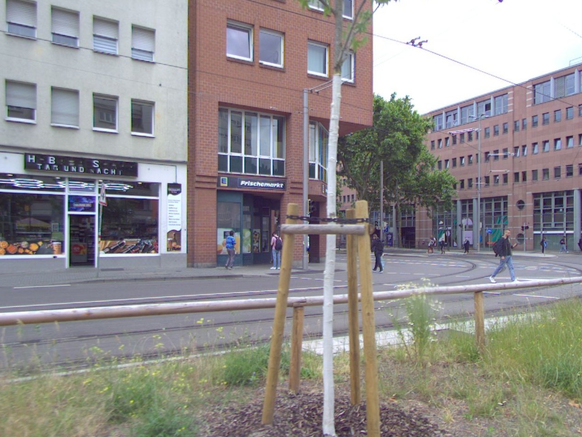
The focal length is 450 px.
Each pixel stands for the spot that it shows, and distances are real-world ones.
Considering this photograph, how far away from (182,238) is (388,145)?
89.8 ft

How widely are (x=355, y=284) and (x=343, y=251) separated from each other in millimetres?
583

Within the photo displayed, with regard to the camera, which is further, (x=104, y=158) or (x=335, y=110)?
(x=104, y=158)

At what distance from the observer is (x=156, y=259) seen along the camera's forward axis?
1949cm

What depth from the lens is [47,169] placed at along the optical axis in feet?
57.6

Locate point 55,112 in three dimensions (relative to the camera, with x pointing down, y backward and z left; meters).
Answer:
(-3.93, -17.98, 9.08)

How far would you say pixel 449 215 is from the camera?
6602 cm

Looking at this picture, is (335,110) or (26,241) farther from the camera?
(26,241)

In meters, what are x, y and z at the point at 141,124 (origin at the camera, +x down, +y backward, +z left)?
(-4.50, -22.99, 7.41)

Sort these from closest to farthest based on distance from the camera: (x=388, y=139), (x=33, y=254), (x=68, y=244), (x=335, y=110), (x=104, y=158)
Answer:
(x=335, y=110)
(x=33, y=254)
(x=104, y=158)
(x=68, y=244)
(x=388, y=139)

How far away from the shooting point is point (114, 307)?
9.20 m

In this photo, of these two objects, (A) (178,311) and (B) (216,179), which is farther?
(B) (216,179)

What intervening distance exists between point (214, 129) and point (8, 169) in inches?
321

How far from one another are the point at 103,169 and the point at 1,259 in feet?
15.8

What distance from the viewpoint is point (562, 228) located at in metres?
51.4

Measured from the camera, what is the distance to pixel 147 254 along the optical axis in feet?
63.4

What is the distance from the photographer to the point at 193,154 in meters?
20.2

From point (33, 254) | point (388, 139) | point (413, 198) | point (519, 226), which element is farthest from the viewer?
point (413, 198)

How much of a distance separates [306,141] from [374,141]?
27650mm

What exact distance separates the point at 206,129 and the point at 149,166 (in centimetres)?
299

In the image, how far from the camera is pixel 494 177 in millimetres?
60461

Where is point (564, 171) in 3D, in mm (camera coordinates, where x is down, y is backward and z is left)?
(-5760, -56769, -34664)

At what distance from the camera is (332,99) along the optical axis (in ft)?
10.3
